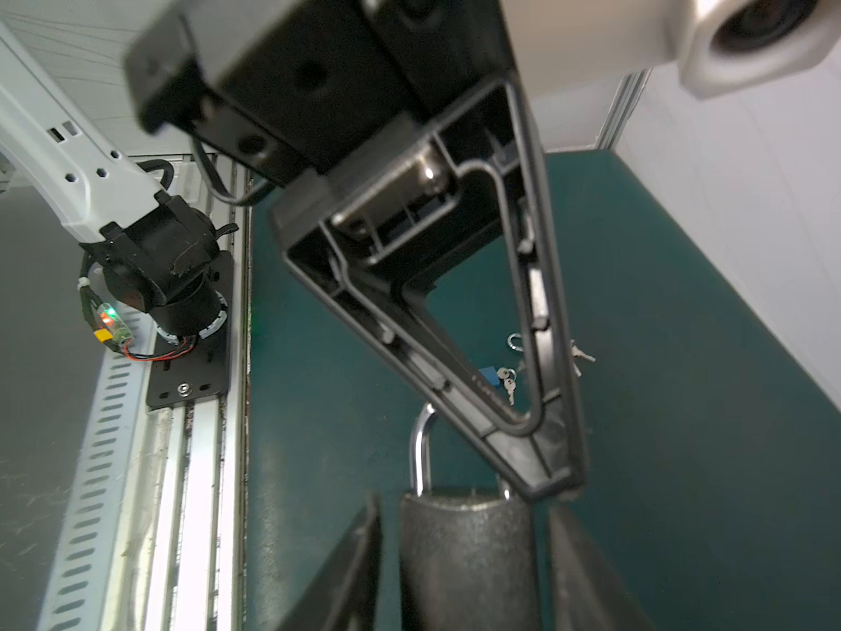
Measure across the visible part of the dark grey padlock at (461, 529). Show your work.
Actual span ≈ 3.1 cm
Edges: (400, 529), (533, 529)
Span in pixels = 533 − 400 = 133 px
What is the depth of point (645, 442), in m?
0.426
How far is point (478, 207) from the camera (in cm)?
8.7
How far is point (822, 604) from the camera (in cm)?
35.6
